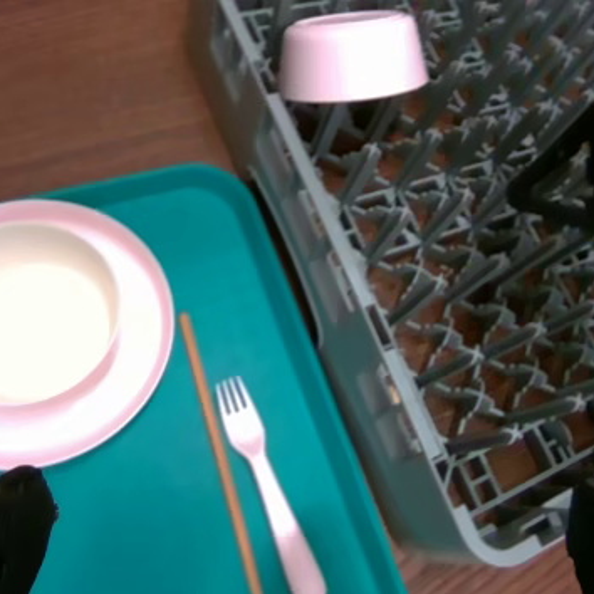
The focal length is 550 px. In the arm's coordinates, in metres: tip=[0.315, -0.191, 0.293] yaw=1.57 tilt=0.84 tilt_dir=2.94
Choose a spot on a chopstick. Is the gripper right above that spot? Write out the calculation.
Chopstick: at (185, 317)
Going straight down, the gripper lands at: (211, 506)
Offset right in the image ≈ -0.029 m
Offset up in the image ≈ 0.129 m
Image right, in the arm's axes = (cos(yaw), sin(yaw)) = (cos(1.57), sin(1.57)) = (0.001, 1.000)
Image up, in the arm's axes = (-sin(yaw), cos(yaw)) = (-1.000, 0.001)
Move = offset right × image right + offset up × image up = -0.029 × (0.001, 1.000) + 0.129 × (-1.000, 0.001) = (-0.129, -0.029) m
Target = tip + move = (0.315, -0.191) + (-0.129, -0.029) = (0.186, -0.220) m
Length of the move = √((-0.129)² + (-0.029)²) = 0.132 m
Lined up (within 0.02 m)? 0.132 ≥ 0.02, so no
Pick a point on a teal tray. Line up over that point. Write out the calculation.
Teal tray: at (145, 537)
Going straight down, the gripper lands at: (211, 506)
Offset right in the image ≈ -0.041 m
Offset up in the image ≈ -0.020 m
Image right, in the arm's axes = (cos(yaw), sin(yaw)) = (cos(1.57), sin(1.57)) = (0.001, 1.000)
Image up, in the arm's axes = (-sin(yaw), cos(yaw)) = (-1.000, 0.001)
Move = offset right × image right + offset up × image up = -0.041 × (0.001, 1.000) + (-0.020) × (-1.000, 0.001) = (0.020, -0.041) m
Target = tip + move = (0.315, -0.191) + (0.020, -0.041) = (0.335, -0.232) m
Length of the move = √(0.020² + (-0.041)²) = 0.046 m
Lined up before the move (within 0.02 m)? 0.046 ≥ 0.02, so no
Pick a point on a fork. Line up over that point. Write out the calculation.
Fork: at (245, 428)
Going straight down, the gripper lands at: (211, 506)
Offset right in the image ≈ 0.019 m
Offset up in the image ≈ 0.050 m
Image right, in the arm's axes = (cos(yaw), sin(yaw)) = (cos(1.57), sin(1.57)) = (0.001, 1.000)
Image up, in the arm's axes = (-sin(yaw), cos(yaw)) = (-1.000, 0.001)
Move = offset right × image right + offset up × image up = 0.019 × (0.001, 1.000) + 0.050 × (-1.000, 0.001) = (-0.050, 0.019) m
Target = tip + move = (0.315, -0.191) + (-0.050, 0.019) = (0.265, -0.172) m
Length of the move = √((-0.050)² + 0.019²) = 0.053 m
Lined up before the move (within 0.02 m)? 0.053 ≥ 0.02, so no
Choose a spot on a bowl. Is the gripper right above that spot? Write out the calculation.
Bowl: at (14, 317)
Going straight down, the gripper lands at: (211, 506)
Offset right in the image ≈ -0.143 m
Offset up in the image ≈ 0.118 m
Image right, in the arm's axes = (cos(yaw), sin(yaw)) = (cos(1.57), sin(1.57)) = (0.001, 1.000)
Image up, in the arm's axes = (-sin(yaw), cos(yaw)) = (-1.000, 0.001)
Move = offset right × image right + offset up × image up = -0.143 × (0.001, 1.000) + 0.118 × (-1.000, 0.001) = (-0.118, -0.143) m
Target = tip + move = (0.315, -0.191) + (-0.118, -0.143) = (0.197, -0.334) m
Length of the move = √((-0.118)² + (-0.143)²) = 0.185 m
Lined up (within 0.02 m)? 0.185 ≥ 0.02, so no
